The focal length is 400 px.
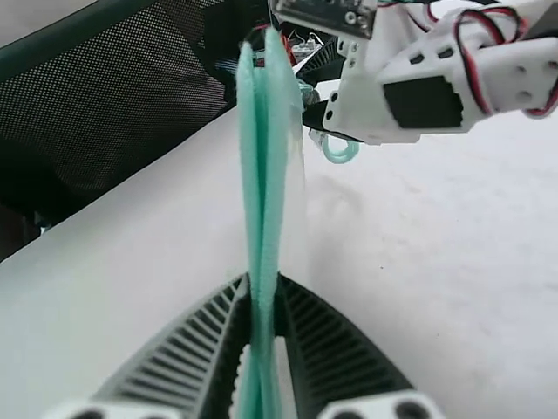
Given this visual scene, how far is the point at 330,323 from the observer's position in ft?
0.355

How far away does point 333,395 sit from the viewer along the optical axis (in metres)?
0.086

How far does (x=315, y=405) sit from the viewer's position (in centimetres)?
8.4

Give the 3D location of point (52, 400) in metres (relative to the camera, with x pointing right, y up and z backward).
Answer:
(-0.164, -0.148, -0.300)

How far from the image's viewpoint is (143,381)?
92 millimetres

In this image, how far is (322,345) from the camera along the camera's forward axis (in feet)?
0.328

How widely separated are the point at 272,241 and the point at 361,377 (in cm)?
4.6

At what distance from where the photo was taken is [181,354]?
99mm

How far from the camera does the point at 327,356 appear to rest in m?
0.097

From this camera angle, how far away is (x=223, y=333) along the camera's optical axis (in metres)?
0.106

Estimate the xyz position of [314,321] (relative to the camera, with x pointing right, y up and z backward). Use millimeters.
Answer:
(12, -32, -109)

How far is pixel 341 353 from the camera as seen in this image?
0.097 metres

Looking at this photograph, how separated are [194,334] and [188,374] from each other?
13mm

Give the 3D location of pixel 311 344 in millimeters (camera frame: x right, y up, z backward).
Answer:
(11, -35, -101)
